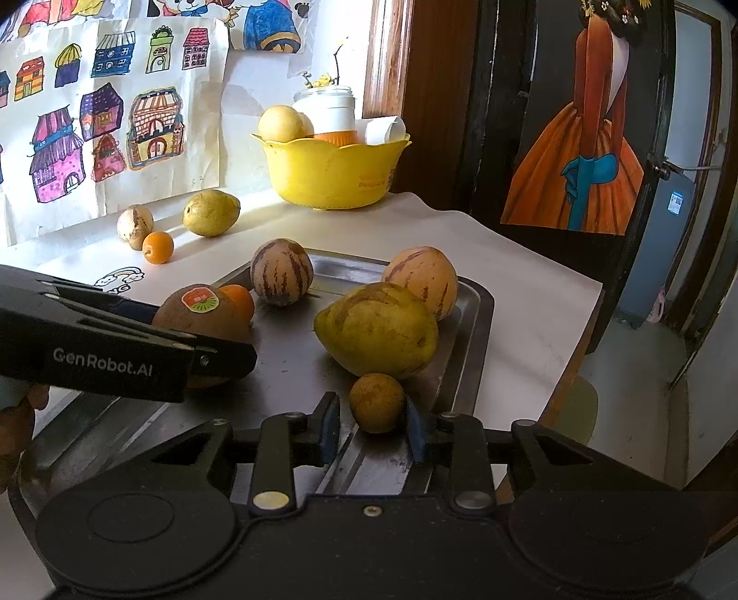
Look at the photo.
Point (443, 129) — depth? That's 55.2 cm.
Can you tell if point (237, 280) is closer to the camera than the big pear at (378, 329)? No.
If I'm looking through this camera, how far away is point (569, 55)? Approximately 52.0 cm.
